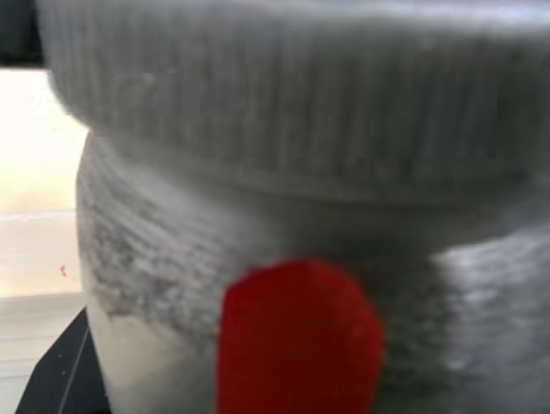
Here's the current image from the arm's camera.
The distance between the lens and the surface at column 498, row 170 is 2.0 in.
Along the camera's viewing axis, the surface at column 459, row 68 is 1.8 in out.
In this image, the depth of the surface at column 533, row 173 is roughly 2.1 in.
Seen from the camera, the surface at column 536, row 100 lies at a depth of 1.9 in.
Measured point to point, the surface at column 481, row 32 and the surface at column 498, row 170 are 0.5 in apart.
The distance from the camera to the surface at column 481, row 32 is 1.8 in.
